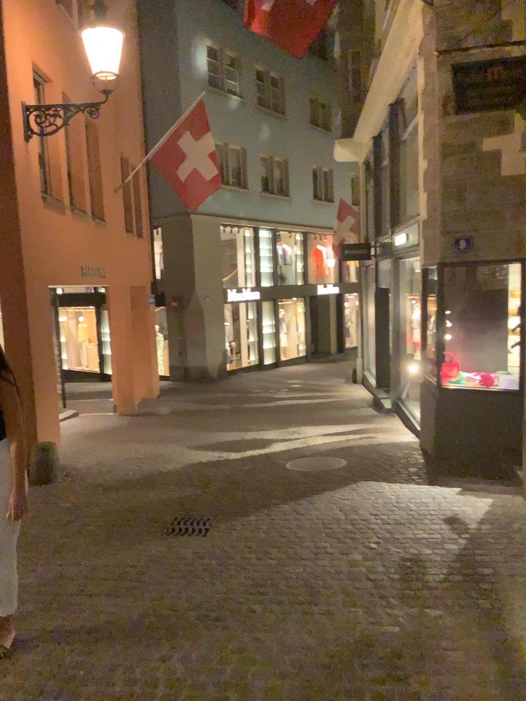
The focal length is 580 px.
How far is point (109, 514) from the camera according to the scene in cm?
497

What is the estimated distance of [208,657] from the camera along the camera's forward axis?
281 cm

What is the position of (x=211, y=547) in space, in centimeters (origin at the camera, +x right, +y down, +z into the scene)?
(-37, 148, 422)

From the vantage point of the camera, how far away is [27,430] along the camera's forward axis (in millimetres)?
2932

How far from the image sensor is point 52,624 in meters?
3.17

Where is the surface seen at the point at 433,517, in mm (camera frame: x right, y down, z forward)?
(1373, 1403, 4676)

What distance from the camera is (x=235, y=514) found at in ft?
16.1

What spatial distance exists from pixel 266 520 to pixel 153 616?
5.43ft

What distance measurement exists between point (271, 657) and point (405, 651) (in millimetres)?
645

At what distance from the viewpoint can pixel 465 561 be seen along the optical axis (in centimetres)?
381

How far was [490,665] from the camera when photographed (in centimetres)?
267

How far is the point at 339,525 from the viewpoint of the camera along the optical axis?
4562 mm

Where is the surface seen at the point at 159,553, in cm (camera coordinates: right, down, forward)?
(-73, 149, 414)

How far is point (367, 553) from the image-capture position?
401 cm
